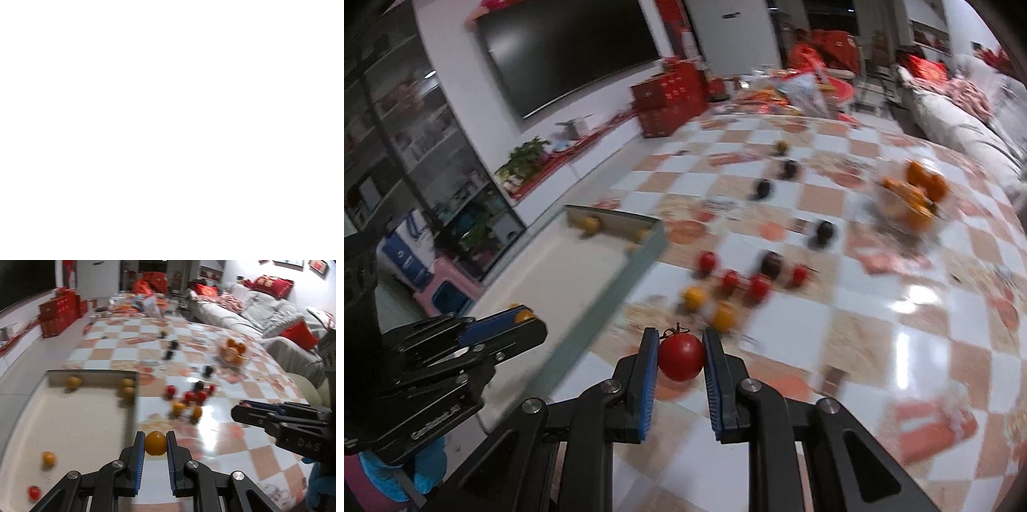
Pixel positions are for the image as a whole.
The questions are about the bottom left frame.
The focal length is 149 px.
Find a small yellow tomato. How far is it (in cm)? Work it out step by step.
Pixel: (156, 442)
Edge pixels: (155, 430), (155, 456)
Span in the image = 456 - 430 = 26 px
True span ~ 2.0 cm
Depth = focal length * true span / span in the image = 149 * 2.0 / 26 = 11.5 cm
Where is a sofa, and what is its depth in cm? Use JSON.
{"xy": [263, 312], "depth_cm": 124.7}
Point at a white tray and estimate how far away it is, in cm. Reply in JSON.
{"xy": [82, 425], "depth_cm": 21.3}
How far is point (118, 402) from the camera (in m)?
0.256
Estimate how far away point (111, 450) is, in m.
0.192
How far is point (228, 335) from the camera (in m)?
0.569
